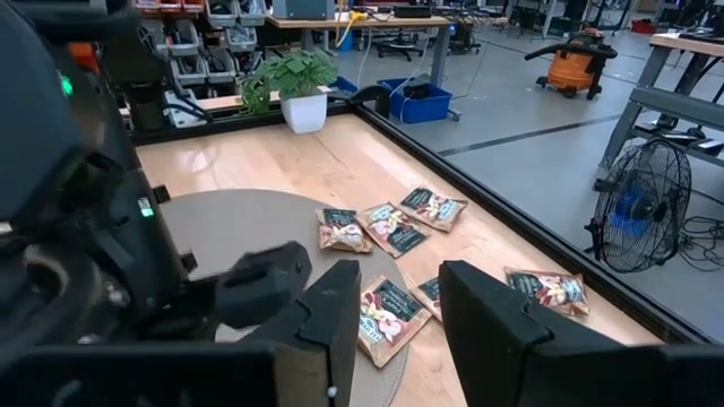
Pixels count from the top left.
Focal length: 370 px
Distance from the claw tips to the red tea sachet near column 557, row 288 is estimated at 32.4 cm.
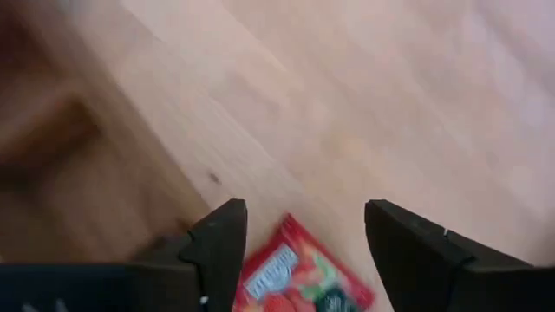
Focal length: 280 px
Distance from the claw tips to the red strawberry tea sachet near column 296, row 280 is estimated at 7.2 cm.
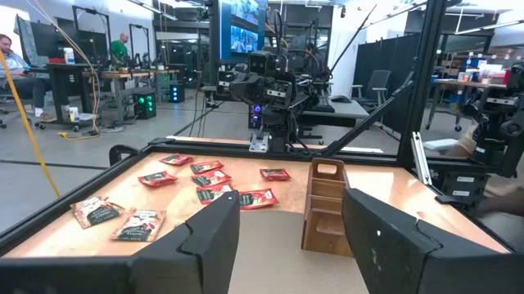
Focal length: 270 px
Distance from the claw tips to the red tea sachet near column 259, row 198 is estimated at 41.7 cm.
